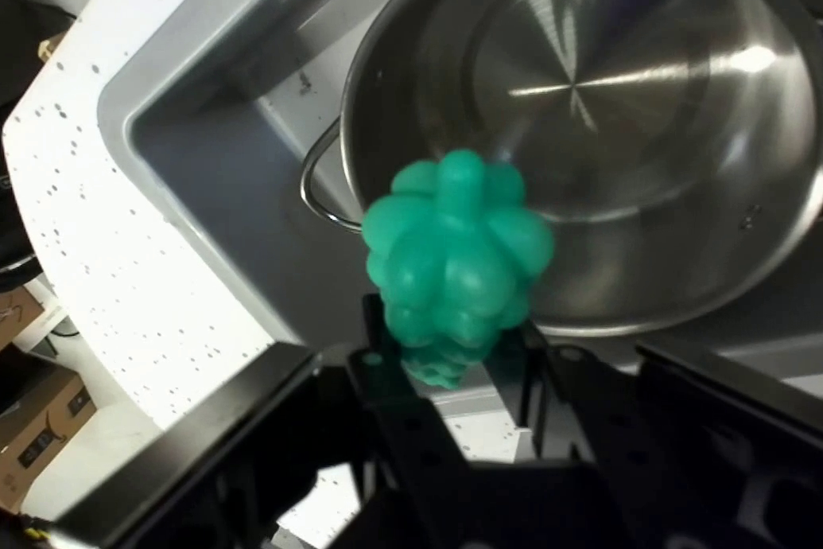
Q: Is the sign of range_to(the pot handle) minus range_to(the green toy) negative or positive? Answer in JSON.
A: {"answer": "positive"}
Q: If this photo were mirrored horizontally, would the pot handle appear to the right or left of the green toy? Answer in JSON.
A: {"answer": "right"}
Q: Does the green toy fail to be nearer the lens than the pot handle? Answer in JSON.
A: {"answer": "no"}
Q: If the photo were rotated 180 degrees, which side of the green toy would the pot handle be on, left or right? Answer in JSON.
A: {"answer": "right"}
